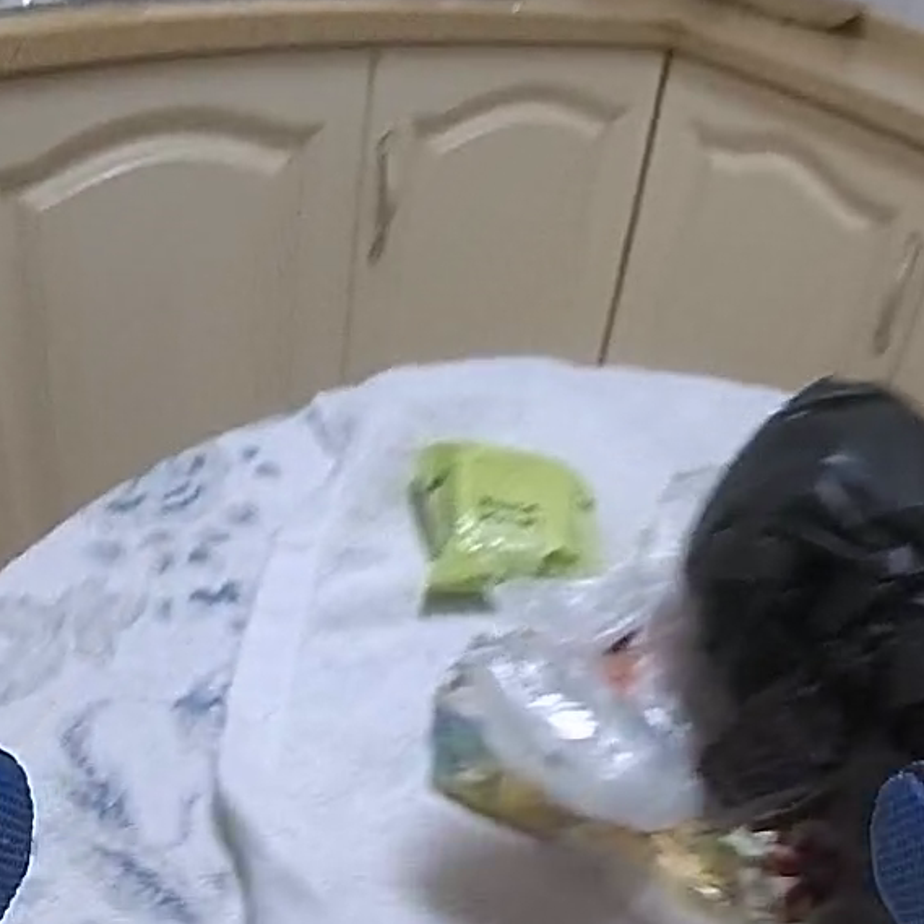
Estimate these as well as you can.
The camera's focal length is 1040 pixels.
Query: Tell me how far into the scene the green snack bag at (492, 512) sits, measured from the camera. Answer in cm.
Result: The camera is separated from the green snack bag at (492, 512) by 38.5 cm.
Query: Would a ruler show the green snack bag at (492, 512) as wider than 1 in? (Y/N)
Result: Y.
